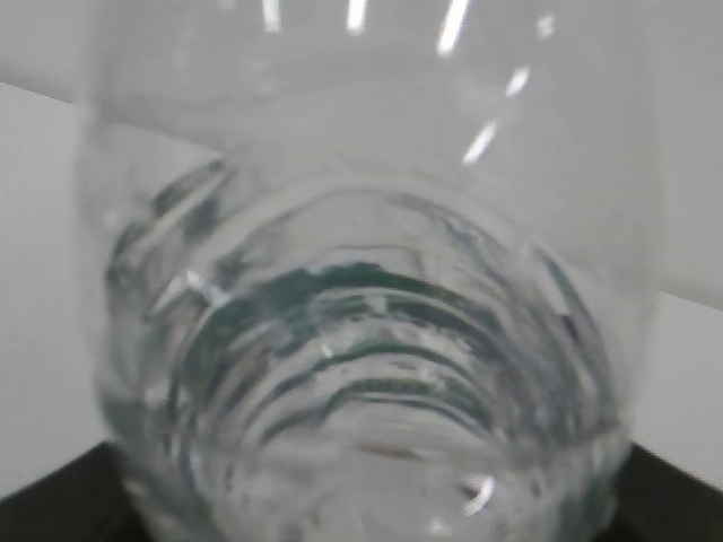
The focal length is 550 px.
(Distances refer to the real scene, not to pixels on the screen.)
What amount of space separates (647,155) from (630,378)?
151 millimetres

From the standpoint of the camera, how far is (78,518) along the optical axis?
0.06 m

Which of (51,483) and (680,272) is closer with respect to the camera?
(51,483)

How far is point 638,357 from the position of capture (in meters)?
0.38

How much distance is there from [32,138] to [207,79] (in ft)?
0.59

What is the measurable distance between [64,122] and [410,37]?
30.1 centimetres

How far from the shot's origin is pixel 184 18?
1.187 ft

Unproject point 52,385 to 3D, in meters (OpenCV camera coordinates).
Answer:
(-0.170, 0.074, 0.305)

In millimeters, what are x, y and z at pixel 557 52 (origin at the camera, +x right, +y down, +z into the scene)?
(121, -124, 349)

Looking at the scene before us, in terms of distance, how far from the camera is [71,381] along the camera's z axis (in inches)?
12.15

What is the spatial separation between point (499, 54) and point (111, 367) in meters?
0.30

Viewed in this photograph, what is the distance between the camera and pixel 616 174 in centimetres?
38.7

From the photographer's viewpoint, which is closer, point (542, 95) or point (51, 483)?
point (51, 483)

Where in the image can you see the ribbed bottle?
(362, 339)

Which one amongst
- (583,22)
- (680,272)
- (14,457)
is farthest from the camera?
(680,272)

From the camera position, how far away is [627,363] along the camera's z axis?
14.87 inches

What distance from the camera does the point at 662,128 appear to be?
1.196ft

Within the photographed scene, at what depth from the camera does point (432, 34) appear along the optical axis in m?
0.35
